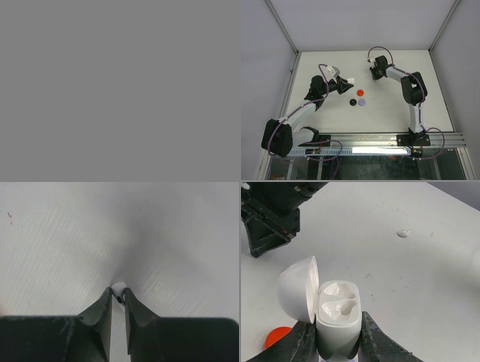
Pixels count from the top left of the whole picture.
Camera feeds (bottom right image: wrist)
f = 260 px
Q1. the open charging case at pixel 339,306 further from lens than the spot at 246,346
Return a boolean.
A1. false

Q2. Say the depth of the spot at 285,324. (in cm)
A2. about 35.0 cm

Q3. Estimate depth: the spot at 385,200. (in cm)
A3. about 60.9 cm

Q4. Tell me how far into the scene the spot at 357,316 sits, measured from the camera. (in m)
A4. about 0.118 m

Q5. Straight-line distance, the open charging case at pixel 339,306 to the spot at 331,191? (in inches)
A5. about 19.2 in

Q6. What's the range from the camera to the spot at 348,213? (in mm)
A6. about 540 mm

